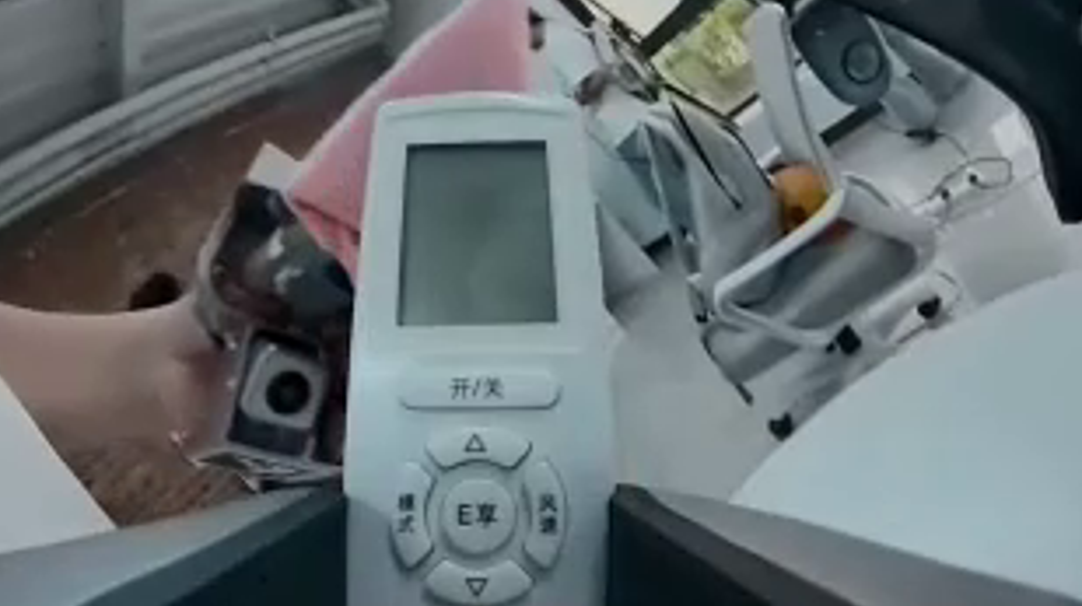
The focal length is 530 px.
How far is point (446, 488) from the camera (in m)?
0.090
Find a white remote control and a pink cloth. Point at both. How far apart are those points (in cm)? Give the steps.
White remote control: pixel (477, 443), depth: about 9.2 cm
Pink cloth: pixel (477, 50), depth: about 14.5 cm
Gap across the image: about 9.0 cm
Depth gap = 14.5 - 9.2 = 5.3 cm
Total distance = sqrt(gap across the image^2 + depth gap^2) = sqrt(9.0^2 + 5.3^2) = 10.4 cm
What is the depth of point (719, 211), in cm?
97.2
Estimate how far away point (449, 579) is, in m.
0.085
